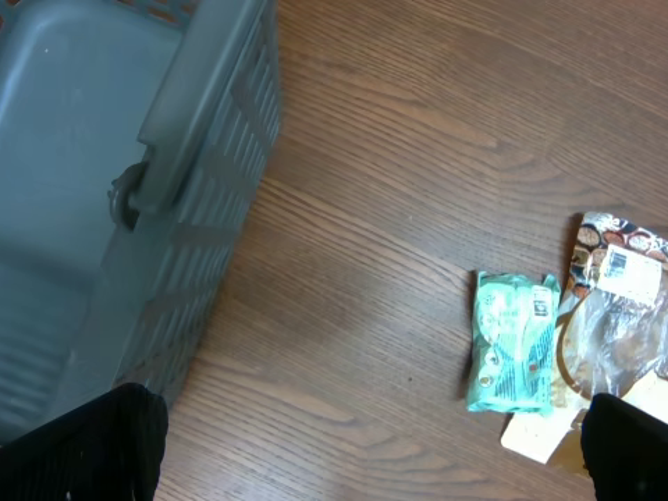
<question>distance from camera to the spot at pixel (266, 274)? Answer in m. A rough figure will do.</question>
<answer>0.41 m</answer>
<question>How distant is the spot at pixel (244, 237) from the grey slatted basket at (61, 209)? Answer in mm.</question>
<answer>156 mm</answer>
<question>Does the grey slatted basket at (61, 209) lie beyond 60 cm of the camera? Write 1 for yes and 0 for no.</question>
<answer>0</answer>
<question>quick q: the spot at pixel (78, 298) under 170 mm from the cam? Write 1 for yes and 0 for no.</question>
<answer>0</answer>
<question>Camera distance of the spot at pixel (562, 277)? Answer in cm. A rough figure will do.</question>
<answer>40 cm</answer>
